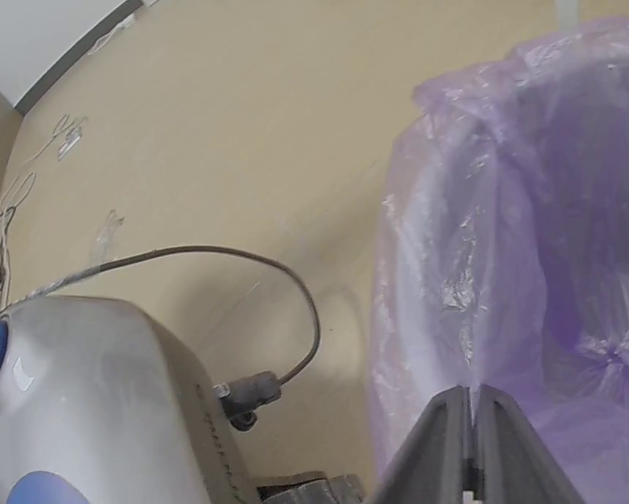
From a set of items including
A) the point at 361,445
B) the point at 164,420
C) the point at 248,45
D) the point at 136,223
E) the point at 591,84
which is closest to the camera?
the point at 591,84

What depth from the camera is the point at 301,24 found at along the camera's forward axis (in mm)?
862

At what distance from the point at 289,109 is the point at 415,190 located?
596mm

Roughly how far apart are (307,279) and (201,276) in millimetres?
183

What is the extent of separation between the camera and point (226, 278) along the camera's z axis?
1.777 feet

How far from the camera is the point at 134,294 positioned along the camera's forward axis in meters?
0.634

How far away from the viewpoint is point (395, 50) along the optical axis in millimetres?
621

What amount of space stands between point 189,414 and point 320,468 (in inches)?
7.97

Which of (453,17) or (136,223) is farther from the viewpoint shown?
(136,223)

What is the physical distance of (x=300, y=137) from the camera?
0.613 m

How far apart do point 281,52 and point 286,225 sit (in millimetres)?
499

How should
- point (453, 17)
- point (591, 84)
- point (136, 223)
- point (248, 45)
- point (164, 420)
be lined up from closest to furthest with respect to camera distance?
point (591, 84), point (164, 420), point (453, 17), point (136, 223), point (248, 45)

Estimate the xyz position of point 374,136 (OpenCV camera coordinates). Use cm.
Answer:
(8.0, -16.4, 53.0)

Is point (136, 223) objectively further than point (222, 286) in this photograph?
Yes

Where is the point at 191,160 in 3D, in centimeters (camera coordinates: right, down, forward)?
(-24.4, -16.6, 74.9)

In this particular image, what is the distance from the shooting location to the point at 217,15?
4.060 ft

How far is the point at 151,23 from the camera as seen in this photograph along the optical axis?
1705mm

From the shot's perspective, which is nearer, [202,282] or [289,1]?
[202,282]

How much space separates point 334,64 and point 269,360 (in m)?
0.539

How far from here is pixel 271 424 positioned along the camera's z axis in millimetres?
408

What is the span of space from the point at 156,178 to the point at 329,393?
1.931 ft

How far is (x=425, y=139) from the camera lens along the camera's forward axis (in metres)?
0.139

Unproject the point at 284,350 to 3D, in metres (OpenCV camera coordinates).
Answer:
(-0.036, 0.108, 0.439)
